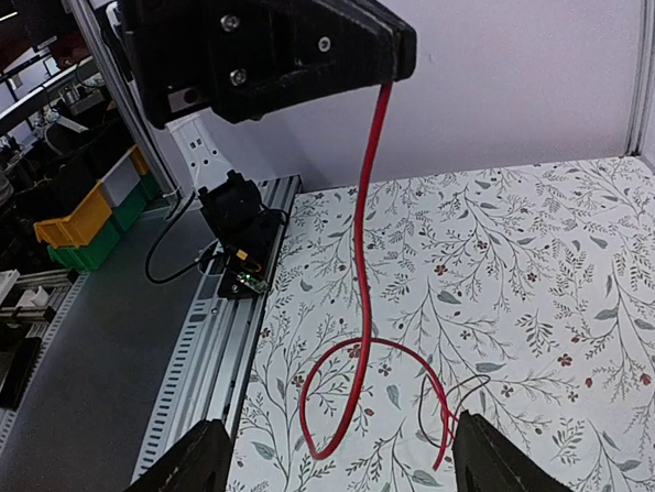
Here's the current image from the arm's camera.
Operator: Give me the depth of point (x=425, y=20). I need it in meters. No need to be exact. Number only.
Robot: 0.53
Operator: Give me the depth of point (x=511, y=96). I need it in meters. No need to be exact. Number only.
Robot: 0.59
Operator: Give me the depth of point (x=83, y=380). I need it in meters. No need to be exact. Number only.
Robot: 0.50
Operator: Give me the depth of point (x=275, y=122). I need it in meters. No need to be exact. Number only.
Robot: 0.70
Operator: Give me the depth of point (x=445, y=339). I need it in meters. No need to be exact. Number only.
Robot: 0.42
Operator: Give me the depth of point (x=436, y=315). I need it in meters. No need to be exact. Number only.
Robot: 0.45
